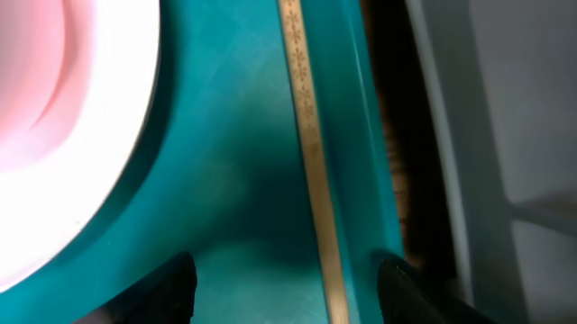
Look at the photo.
left shift needed to align gripper with the pink plate at x=54, y=107? (Y/N) Y.
5 cm forward along the gripper axis — would that still leave it short of the thin wooden chopstick at x=310, y=154? (Y/N) N.
Could you tell me the side and height adjustment to line the gripper up with the thin wooden chopstick at x=310, y=154 (cm)? Just the number. Positive means right and up. +0.9, +2.9
If I'm looking through this camera, how far away is the pink plate at x=54, y=107 (cm)? Just the number. 9.9
